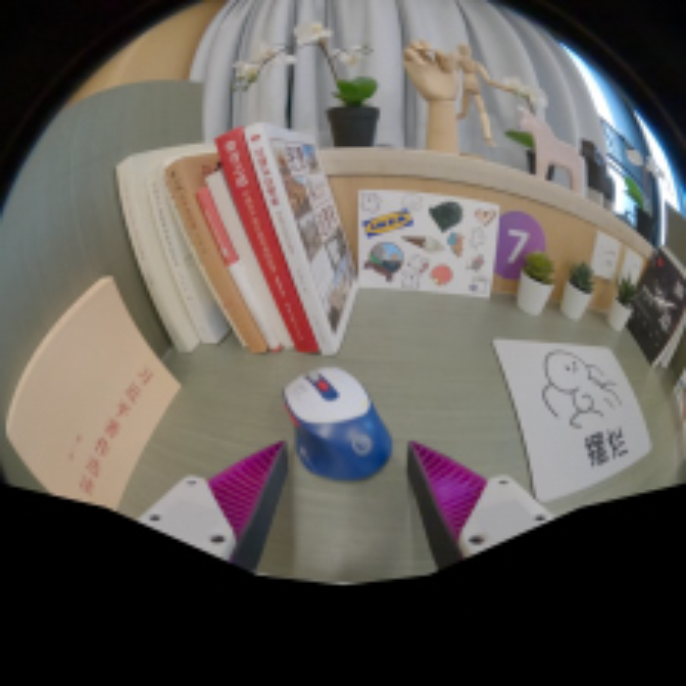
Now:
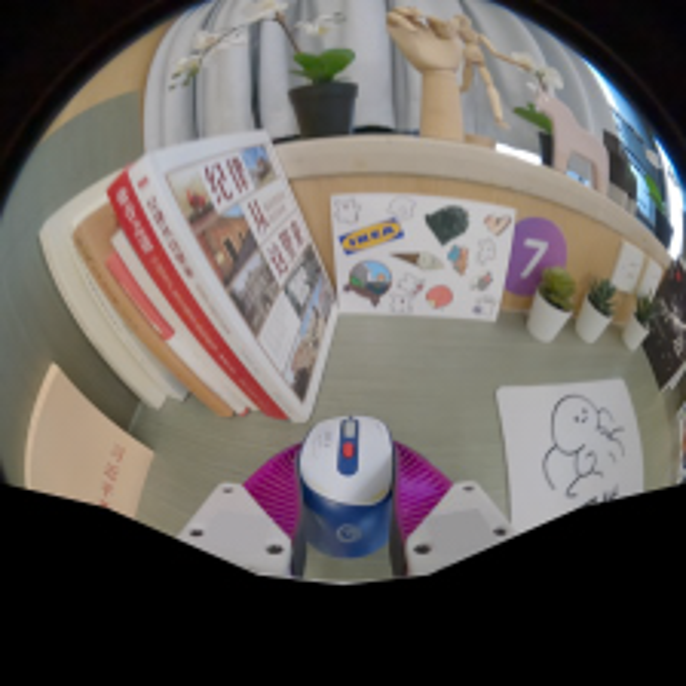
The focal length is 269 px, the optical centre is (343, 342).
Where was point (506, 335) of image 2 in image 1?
[499, 308]
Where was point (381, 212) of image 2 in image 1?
[396, 205]
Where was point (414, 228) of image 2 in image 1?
[421, 218]
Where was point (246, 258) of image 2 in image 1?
[306, 211]
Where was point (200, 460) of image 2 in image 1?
[231, 387]
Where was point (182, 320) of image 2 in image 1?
[251, 245]
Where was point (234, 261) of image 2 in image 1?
[300, 208]
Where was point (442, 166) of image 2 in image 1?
[442, 171]
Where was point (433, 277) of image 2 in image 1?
[436, 257]
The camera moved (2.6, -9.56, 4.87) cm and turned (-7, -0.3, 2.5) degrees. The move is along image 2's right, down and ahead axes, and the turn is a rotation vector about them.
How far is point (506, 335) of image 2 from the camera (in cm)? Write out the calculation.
In image 1: (499, 308)
Lens distortion: too large to triangulate
Depth ~ 29.4 cm
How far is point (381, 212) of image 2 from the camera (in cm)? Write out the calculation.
In image 1: (396, 205)
Lens distortion: too large to triangulate
Depth ~ 25.9 cm
